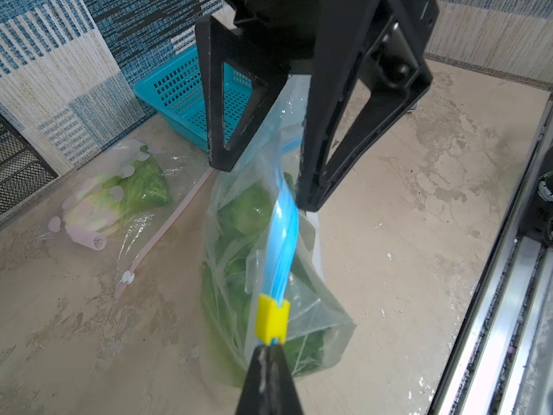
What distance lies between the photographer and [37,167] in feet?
1.694

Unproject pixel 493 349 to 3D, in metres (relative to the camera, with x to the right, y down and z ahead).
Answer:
(0.262, 0.159, 0.339)

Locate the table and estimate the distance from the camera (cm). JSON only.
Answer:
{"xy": [18, 366], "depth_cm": 36.3}

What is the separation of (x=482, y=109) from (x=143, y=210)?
2.224 ft

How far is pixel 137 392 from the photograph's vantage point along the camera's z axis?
33.8 cm

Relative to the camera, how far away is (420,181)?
0.473 metres

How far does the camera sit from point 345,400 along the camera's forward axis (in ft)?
1.054

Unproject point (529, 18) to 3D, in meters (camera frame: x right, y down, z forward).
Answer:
(0.495, -0.347, 0.539)

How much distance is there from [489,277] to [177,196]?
0.501 m

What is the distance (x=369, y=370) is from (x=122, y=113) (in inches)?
26.46

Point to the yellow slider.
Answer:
(272, 318)

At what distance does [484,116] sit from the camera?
54.3 centimetres

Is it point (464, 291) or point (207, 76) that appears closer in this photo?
point (207, 76)

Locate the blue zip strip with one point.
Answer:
(284,235)

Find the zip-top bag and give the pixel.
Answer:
(230, 260)

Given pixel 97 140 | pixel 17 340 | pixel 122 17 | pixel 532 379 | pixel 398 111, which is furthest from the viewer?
pixel 97 140

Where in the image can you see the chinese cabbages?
[246, 210]

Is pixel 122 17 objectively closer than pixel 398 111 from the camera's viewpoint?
No

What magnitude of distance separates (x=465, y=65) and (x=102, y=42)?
798 millimetres

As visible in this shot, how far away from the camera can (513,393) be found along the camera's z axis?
1.035 ft

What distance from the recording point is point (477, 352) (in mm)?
339

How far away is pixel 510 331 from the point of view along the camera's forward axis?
0.348 m
